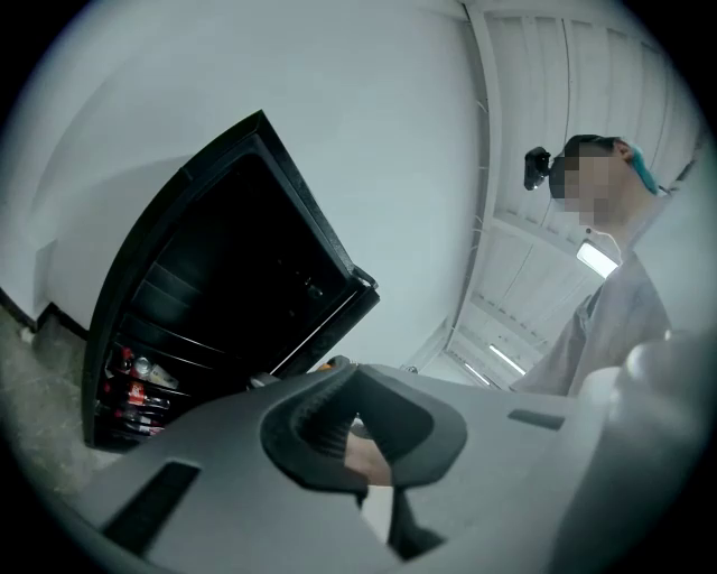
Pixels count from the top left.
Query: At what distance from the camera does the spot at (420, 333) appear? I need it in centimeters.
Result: roughly 258.2 cm
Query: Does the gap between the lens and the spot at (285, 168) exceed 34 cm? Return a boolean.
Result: false
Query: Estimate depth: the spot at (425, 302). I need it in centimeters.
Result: roughly 193.7 cm
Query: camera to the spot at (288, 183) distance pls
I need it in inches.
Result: roughly 7.7 in
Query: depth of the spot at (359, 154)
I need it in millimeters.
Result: roughly 599 mm
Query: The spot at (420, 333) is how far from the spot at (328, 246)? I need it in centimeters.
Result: roughly 266.1 cm
